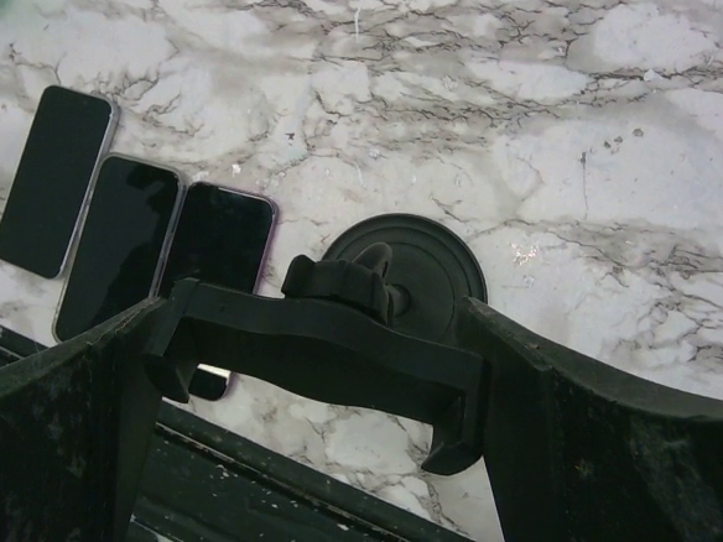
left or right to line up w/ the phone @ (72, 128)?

Left, that's it.

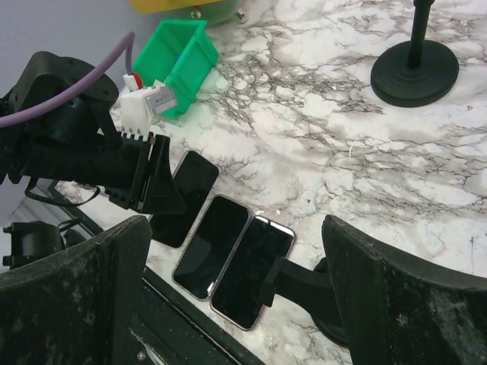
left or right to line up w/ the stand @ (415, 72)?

Right, that's it.

